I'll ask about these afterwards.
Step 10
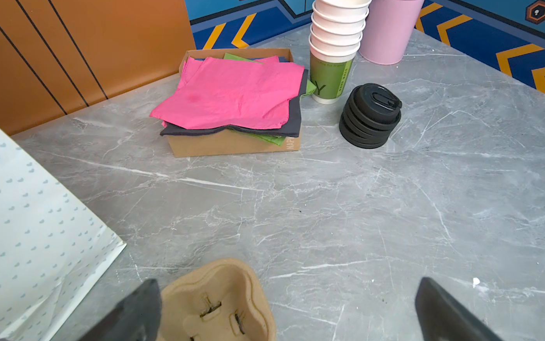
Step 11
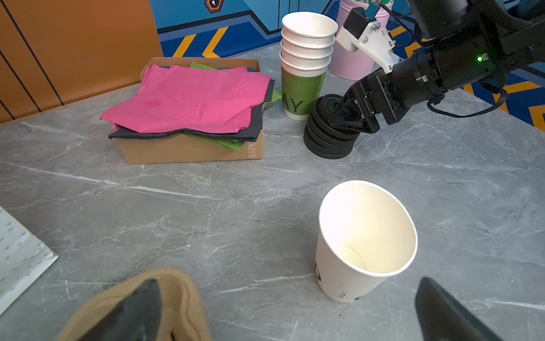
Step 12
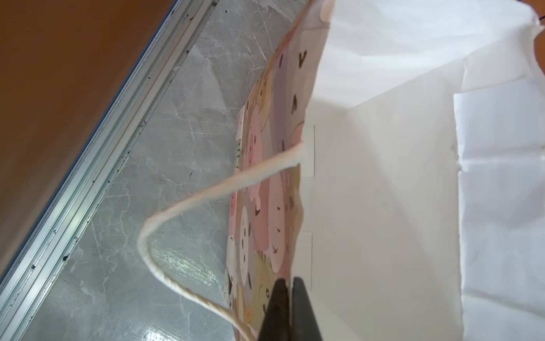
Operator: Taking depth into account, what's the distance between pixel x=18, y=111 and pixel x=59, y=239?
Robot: 0.159 m
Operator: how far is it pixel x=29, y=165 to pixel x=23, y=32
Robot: 0.141 m
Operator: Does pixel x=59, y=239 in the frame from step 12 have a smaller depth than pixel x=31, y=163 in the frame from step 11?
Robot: yes
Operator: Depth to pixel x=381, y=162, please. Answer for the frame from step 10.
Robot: 0.420 m
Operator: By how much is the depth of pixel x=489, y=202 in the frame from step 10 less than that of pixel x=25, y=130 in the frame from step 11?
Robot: 0.074 m
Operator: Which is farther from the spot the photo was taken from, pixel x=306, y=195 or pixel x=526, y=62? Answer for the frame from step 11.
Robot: pixel x=306, y=195
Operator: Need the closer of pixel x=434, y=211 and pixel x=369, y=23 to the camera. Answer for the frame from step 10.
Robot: pixel x=434, y=211
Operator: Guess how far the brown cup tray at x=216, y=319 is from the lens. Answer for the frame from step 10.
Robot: 0.289 m
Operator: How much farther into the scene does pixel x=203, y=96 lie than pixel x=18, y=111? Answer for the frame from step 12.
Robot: 0.101 m
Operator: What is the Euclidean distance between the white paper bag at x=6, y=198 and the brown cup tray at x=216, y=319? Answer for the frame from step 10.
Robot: 0.204 m
